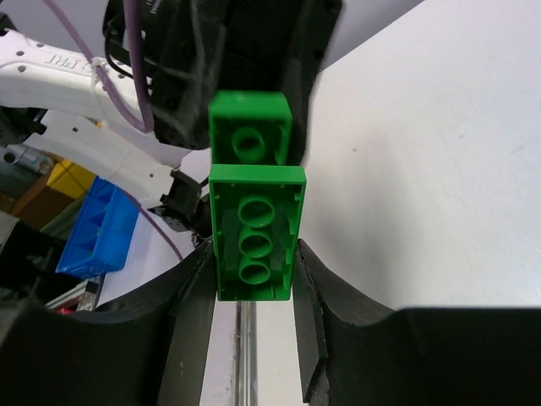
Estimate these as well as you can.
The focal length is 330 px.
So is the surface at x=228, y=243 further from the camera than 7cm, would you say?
Yes.
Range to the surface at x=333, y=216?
Around 49.0cm.
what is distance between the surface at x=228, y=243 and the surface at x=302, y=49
Around 11.7cm.
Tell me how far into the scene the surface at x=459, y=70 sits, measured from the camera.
Around 46.5cm.
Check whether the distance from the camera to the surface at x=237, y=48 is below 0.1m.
No.
